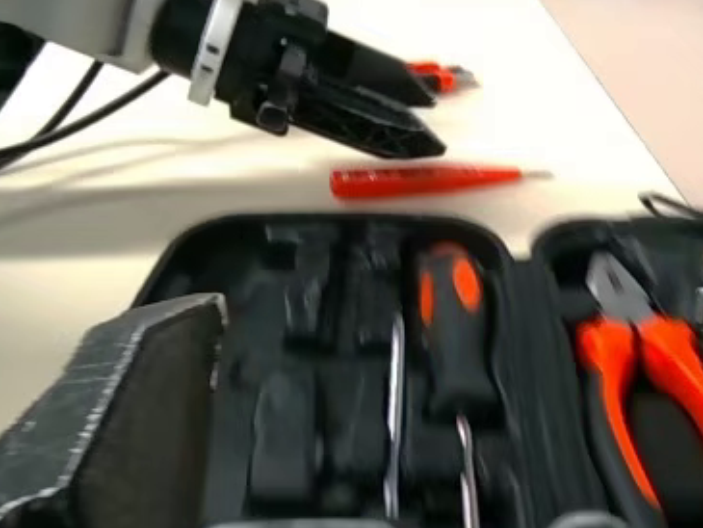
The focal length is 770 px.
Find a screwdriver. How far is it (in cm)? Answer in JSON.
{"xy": [449, 276], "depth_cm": 30.3}
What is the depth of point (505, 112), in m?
0.507
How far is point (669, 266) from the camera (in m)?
0.318
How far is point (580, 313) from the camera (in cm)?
29.1
